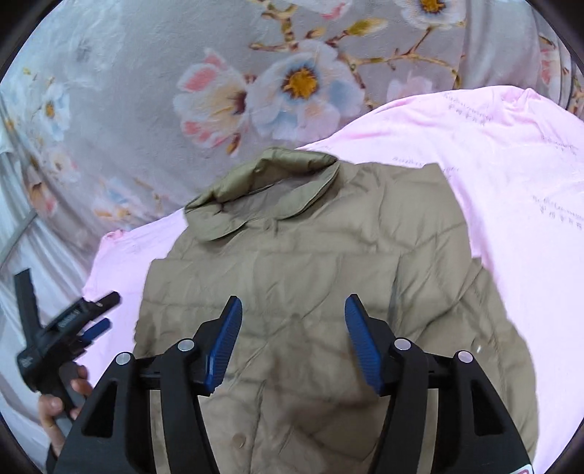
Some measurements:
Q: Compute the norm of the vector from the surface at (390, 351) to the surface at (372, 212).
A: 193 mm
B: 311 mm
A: A
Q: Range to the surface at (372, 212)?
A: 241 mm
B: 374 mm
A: A
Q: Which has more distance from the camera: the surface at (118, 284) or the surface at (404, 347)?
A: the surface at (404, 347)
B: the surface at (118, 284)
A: B
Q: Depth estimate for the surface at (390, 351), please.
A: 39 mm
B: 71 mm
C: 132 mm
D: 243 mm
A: B
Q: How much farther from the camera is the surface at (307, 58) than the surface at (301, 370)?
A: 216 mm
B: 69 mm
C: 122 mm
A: C
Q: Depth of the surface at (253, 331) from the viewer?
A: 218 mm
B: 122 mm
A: A
